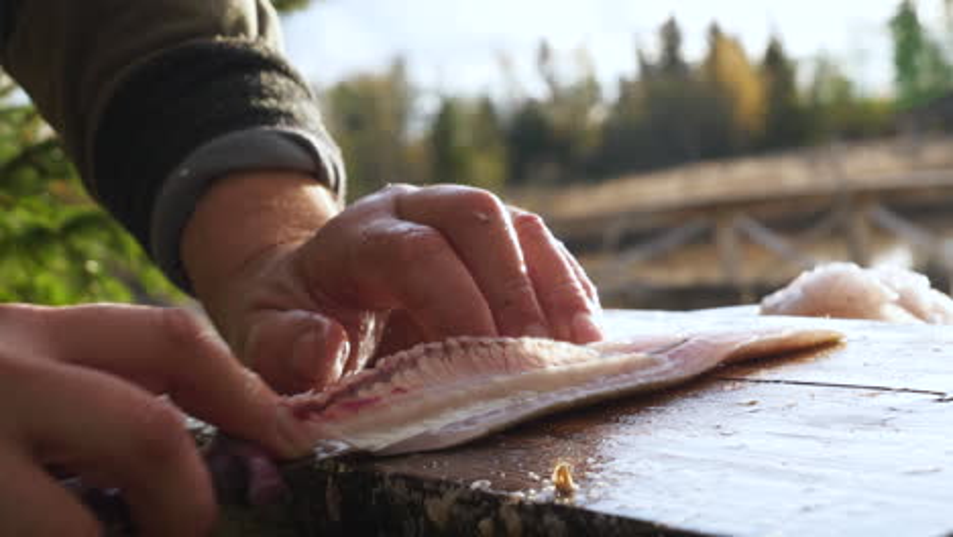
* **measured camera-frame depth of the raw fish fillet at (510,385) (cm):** 63.6
